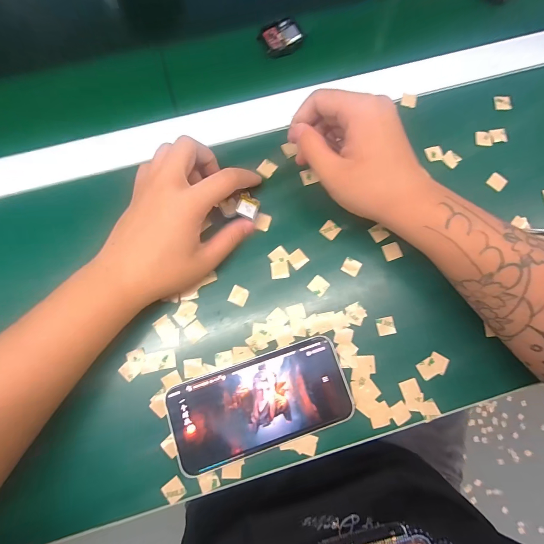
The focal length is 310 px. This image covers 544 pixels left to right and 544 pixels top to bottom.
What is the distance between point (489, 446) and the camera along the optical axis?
940 mm

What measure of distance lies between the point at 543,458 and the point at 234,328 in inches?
44.26

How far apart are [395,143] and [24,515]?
1.277 ft

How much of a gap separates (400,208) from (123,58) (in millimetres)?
1084

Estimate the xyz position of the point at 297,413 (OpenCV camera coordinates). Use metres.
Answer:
(0.021, 0.115, 0.250)

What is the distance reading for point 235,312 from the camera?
0.898ft

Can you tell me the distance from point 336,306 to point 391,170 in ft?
0.393

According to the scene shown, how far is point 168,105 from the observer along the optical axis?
42.17 inches

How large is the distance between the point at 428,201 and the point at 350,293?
0.323 feet

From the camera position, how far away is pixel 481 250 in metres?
0.223

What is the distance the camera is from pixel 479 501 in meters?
0.941

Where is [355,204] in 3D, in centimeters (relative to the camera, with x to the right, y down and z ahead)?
(6.6, -5.3, 24.2)

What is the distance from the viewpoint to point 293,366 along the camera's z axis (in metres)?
0.257

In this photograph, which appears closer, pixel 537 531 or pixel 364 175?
pixel 364 175

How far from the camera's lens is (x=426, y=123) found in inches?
12.64

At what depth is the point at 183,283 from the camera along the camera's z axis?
0.811ft

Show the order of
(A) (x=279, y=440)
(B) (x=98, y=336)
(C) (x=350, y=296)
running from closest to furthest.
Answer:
(B) (x=98, y=336), (A) (x=279, y=440), (C) (x=350, y=296)

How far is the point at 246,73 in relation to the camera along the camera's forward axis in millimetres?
1087

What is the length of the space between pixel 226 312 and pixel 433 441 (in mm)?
323

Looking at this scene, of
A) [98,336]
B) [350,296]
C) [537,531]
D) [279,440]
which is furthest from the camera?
[537,531]

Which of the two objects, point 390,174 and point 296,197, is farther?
point 296,197

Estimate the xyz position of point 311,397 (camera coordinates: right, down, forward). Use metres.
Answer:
(0.033, 0.103, 0.253)
